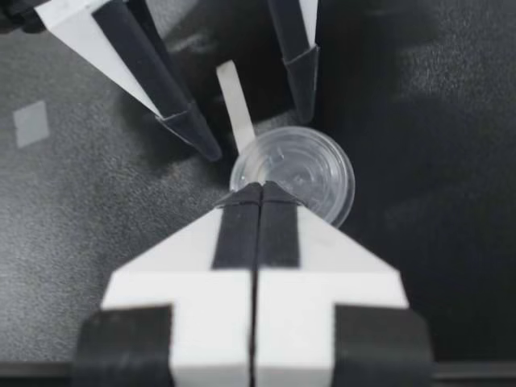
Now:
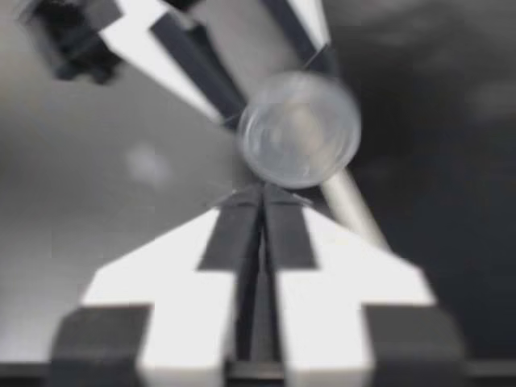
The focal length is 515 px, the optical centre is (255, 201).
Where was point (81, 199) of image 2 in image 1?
out of view
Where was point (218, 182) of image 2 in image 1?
[123, 168]
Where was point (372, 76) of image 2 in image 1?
[329, 78]
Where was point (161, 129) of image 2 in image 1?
[57, 83]
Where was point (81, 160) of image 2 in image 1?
out of view
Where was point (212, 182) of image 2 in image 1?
[114, 166]
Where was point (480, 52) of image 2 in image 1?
[456, 79]
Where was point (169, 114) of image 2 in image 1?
[70, 66]
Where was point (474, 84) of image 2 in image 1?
[444, 116]
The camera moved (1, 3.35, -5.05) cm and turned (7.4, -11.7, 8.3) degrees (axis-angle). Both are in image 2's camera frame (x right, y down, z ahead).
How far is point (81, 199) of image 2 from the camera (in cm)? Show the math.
In image 1: out of view, so can't triangulate
Depth ≈ 36.1 cm
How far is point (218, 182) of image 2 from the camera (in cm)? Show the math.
In image 1: (123, 168)
Lens distortion: small
With the camera's turn undone = (123, 168) rotated by (-7.4, 11.7, -8.3) degrees = (232, 246)
Shift in y = 246 − 182 = 64 px
Pixels from centre = 246 − 201 = 45 px
Depth = (focal length × move down − pixels from centre × move ahead) ÷ shift = (515 × 3.35 − 45 × (-5.05)) ÷ 64 = (1725.25 − (-227.25)) ÷ 64 = 1952.5 ÷ 64 = 30.5 cm
